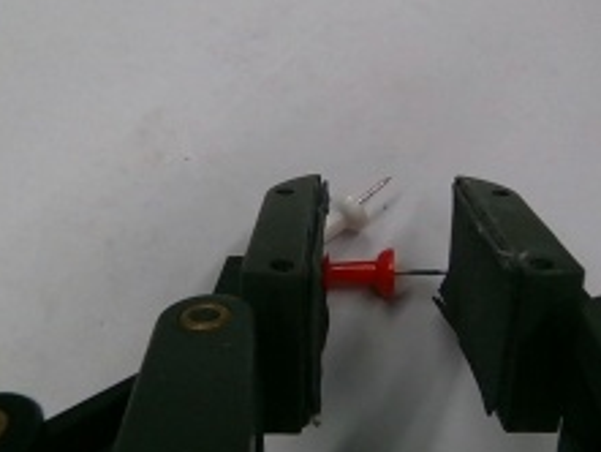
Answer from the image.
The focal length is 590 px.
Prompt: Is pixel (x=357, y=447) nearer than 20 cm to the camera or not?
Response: yes

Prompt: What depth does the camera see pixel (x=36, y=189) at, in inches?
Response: 4.8

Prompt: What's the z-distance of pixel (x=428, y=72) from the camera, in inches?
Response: 5.5

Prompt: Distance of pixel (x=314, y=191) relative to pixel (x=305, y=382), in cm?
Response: 3.2

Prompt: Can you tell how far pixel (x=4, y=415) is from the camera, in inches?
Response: 2.4

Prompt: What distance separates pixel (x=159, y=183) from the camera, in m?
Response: 0.124

